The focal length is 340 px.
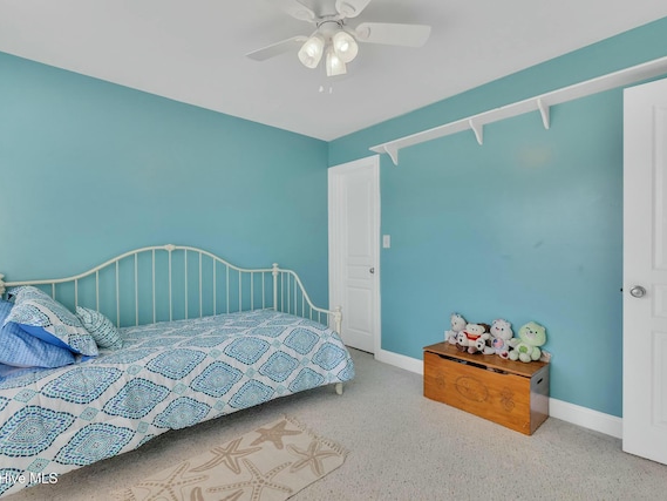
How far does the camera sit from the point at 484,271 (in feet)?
8.73

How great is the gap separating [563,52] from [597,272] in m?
1.40

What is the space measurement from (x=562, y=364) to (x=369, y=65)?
7.70 feet

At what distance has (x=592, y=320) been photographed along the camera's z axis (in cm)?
216

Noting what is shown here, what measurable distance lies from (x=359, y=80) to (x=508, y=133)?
45.2 inches

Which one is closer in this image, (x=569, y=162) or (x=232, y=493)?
(x=232, y=493)

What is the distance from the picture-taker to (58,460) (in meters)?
1.49

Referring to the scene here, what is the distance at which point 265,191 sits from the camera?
3.42 m

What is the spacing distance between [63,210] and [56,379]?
1.30 metres

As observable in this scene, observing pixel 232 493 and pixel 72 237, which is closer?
pixel 232 493

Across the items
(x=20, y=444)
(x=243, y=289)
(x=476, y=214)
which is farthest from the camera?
(x=243, y=289)

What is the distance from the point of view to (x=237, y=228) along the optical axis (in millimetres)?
3220

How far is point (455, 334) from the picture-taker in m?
2.75

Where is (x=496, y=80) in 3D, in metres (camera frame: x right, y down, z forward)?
(1.20, -1.25, 2.55)

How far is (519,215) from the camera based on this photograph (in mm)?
2473

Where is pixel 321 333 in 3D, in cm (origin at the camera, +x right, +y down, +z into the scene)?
(-9, 61, 252)

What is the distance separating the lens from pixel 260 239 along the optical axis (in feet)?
11.1

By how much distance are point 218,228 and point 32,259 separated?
132 cm

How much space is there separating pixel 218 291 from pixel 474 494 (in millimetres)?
2382

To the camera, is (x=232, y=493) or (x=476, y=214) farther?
(x=476, y=214)

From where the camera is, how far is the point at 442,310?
2927 mm

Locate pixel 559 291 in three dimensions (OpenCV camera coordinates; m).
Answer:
(1.49, 0.27, 2.29)

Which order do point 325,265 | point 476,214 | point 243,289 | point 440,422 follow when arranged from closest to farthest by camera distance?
point 440,422, point 476,214, point 243,289, point 325,265
